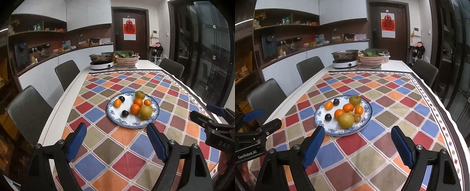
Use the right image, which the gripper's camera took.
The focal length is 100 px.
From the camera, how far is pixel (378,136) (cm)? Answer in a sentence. The range from the camera to pixel (378,136) is 26.6 centimeters.
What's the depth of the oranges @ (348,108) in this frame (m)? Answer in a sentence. From the viewpoint of this photo, the oranges @ (348,108) is 0.346 meters away.
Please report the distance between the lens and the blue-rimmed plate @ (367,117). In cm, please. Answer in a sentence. The camera is separated from the blue-rimmed plate @ (367,117) by 32.3 centimeters.
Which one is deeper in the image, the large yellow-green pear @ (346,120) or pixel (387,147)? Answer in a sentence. When pixel (387,147) and the large yellow-green pear @ (346,120) are compared by camera distance, the farther is the large yellow-green pear @ (346,120).
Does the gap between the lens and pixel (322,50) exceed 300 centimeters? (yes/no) No
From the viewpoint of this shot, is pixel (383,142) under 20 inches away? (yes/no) Yes
